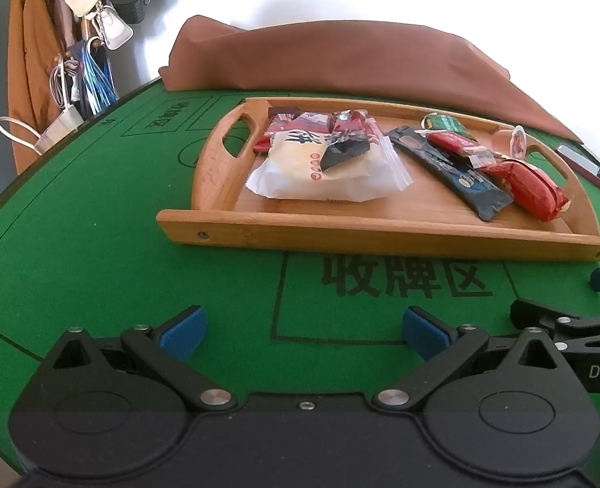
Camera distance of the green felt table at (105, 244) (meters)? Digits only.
0.207

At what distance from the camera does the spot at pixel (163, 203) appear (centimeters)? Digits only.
24.4

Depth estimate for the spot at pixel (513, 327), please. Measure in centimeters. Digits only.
14.9

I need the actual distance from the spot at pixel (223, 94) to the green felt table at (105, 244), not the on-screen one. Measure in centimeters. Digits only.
38.6

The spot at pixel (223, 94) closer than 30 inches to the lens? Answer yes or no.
yes

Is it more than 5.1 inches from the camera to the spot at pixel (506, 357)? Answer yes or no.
no

